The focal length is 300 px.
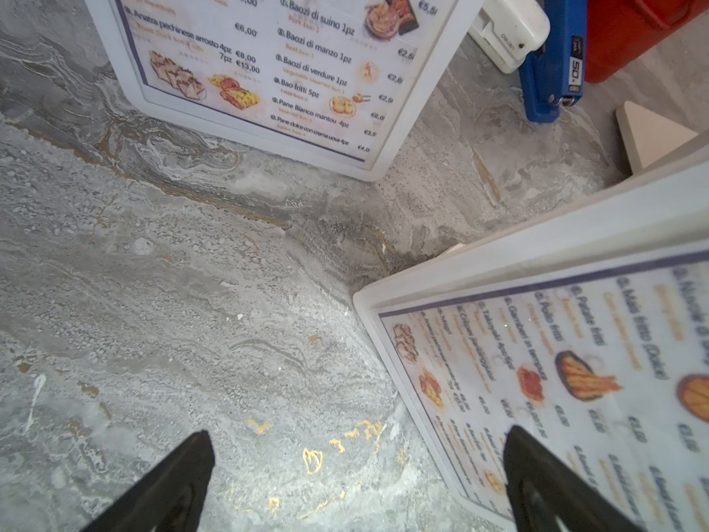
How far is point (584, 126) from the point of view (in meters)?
0.292

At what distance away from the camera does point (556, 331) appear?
4.49 inches

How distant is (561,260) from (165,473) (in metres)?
0.134

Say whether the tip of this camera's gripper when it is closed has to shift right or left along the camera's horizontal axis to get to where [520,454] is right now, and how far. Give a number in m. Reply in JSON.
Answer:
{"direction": "right", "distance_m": 0.046}

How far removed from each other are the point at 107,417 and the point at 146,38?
0.190 meters

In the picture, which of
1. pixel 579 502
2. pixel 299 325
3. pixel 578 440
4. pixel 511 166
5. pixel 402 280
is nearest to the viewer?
pixel 579 502

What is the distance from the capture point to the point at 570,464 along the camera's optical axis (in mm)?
130

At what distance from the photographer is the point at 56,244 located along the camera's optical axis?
17.2 centimetres

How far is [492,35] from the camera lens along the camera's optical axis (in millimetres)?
254

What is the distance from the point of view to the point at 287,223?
0.682 ft

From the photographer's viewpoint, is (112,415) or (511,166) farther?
(511,166)

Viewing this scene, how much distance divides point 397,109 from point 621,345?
0.481ft

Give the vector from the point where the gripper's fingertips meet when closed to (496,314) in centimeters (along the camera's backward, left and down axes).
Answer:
(-3.6, -6.2, -3.2)

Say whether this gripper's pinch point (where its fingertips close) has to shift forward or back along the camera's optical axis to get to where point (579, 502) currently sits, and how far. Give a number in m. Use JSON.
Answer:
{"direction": "back", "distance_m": 0.032}

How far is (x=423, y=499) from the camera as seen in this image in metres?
0.212

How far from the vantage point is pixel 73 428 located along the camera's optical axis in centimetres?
16.5

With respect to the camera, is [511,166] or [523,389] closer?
[523,389]

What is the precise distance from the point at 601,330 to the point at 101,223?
0.829 ft

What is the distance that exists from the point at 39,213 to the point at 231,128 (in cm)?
11.7

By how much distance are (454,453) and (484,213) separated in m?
0.172

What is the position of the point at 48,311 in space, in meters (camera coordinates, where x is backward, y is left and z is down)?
(-0.168, 0.172, 0.024)

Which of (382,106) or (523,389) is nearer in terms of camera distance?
(523,389)

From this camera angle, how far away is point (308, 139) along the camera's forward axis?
7.68 inches

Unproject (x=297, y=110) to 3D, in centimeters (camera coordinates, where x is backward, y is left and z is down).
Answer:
(-17.7, 3.3, -8.5)

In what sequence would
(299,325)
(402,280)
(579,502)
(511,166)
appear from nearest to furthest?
(579,502) → (402,280) → (299,325) → (511,166)

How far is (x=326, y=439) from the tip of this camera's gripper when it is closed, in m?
0.121

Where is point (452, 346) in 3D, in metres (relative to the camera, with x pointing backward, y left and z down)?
(-0.157, -0.052, 0.040)
